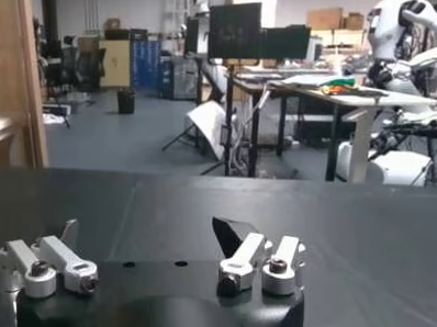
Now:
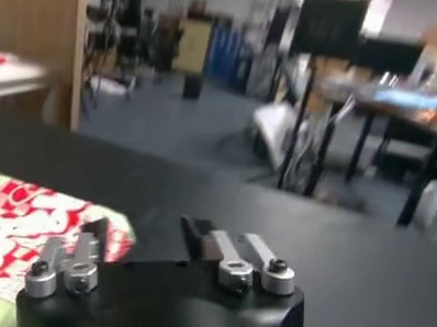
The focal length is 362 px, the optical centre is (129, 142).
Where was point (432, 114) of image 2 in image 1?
[328, 88]
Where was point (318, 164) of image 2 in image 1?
[253, 147]
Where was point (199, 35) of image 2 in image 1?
[119, 52]
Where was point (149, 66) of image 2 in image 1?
[80, 90]
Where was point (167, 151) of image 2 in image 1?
[120, 167]
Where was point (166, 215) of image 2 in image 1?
[170, 212]
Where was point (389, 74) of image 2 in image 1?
[289, 60]
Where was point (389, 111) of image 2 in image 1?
[297, 91]
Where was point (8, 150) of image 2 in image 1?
[32, 196]
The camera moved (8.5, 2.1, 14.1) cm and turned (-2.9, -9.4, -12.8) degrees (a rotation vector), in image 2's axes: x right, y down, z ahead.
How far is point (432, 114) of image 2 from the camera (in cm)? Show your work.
Match in image 1: (328, 88)
Lens distortion: small
Without the rotation = (328, 88) rotated by (2.9, 9.4, 12.8) degrees = (426, 120)
Parallax in x = 426 − 432 = -6 px, too small to triangulate
Estimated depth ≈ 131.4 cm
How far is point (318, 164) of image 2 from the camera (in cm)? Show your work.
Match in image 1: (253, 147)
Lens distortion: small
Without the rotation = (253, 147) rotated by (2.9, 9.4, 12.8) degrees = (321, 165)
Parallax in x = 321 − 318 = 3 px, too small to triangulate
Estimated depth ≈ 197.2 cm
